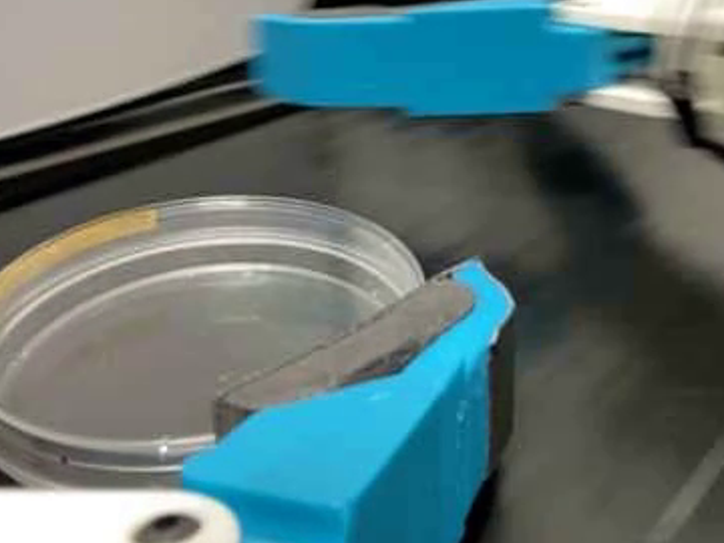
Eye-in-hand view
(1) If I'm looking through this camera, how far away is point (556, 304)? A rough figure will do. Reply in plain English.
Solution: Looks like 229 millimetres.
(2) I want the one farther from the camera, point (582, 483) or point (600, 47). Reply in plain English.
Solution: Point (600, 47), it's more distant.
(3) Report the depth value at point (600, 401). A rough figure will do. Reply in plain English.
Solution: Depth: 197 millimetres.
